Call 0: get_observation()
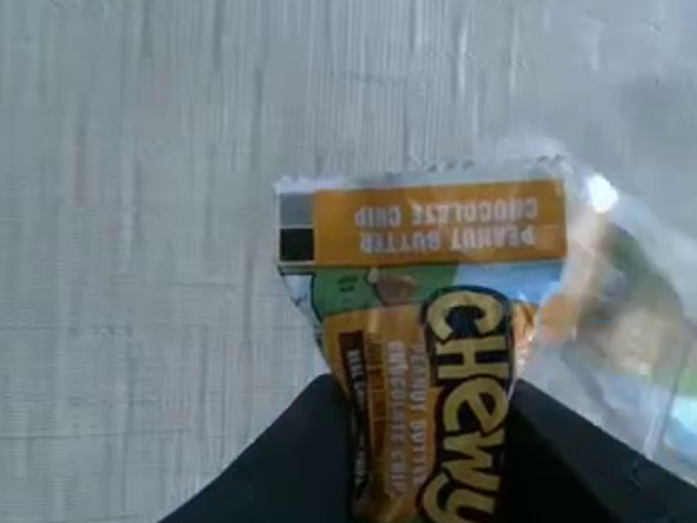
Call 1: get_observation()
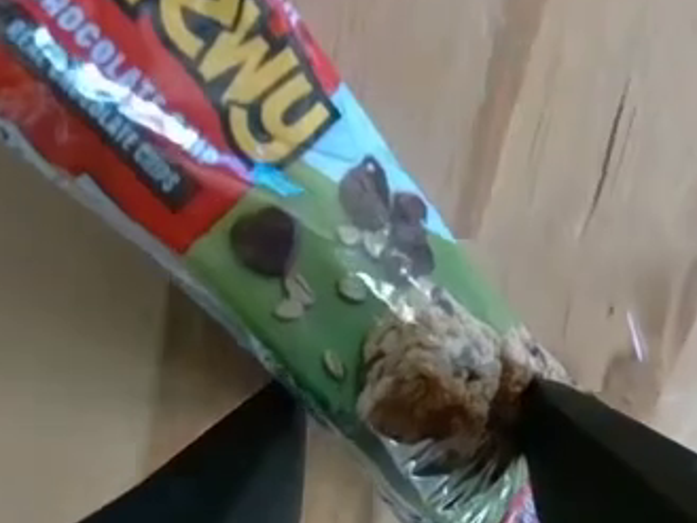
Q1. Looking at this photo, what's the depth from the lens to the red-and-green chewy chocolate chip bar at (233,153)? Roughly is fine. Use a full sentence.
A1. Measured from the camera, the red-and-green chewy chocolate chip bar at (233,153) is 8 centimeters away.

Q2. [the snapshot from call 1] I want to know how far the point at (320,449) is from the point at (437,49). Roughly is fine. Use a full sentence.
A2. The estimated distance from the point at (437,49) to the point at (320,449) is 7 centimeters.

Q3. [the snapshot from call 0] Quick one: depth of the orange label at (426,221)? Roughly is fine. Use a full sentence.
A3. Relative to the camera, the orange label at (426,221) sits at a depth of 8 centimeters.

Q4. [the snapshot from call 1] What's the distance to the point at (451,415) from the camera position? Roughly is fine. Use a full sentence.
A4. The range from the camera to the point at (451,415) is 9 centimeters.

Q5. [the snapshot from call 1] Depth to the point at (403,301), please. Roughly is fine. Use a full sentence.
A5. The range from the camera to the point at (403,301) is 9 centimeters.

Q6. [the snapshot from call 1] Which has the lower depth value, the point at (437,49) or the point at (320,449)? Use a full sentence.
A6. Comparing the point at (437,49) and the point at (320,449), the smaller distance from the camera belongs to the point at (437,49).

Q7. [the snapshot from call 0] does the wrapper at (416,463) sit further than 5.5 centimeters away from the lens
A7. yep

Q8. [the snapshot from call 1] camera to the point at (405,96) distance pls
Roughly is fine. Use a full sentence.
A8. Seen from the camera, the point at (405,96) lies at a depth of 9 centimeters.

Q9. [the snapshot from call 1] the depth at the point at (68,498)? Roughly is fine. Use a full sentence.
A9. Measured from the camera, the point at (68,498) is 11 centimeters away.

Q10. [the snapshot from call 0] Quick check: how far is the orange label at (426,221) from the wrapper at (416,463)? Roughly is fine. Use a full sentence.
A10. The distance of the orange label at (426,221) from the wrapper at (416,463) is about 3 centimeters.

